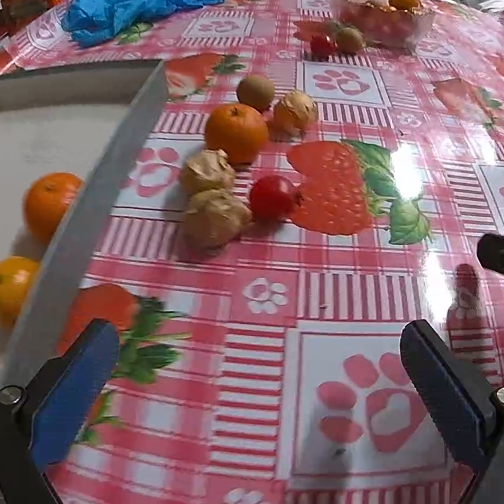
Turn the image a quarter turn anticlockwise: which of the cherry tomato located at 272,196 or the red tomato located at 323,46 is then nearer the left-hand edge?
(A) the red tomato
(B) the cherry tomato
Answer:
A
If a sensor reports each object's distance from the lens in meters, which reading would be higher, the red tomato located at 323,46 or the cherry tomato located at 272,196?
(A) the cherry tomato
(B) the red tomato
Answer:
B
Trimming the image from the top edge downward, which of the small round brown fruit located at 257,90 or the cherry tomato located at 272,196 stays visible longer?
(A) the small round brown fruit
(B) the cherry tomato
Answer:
B
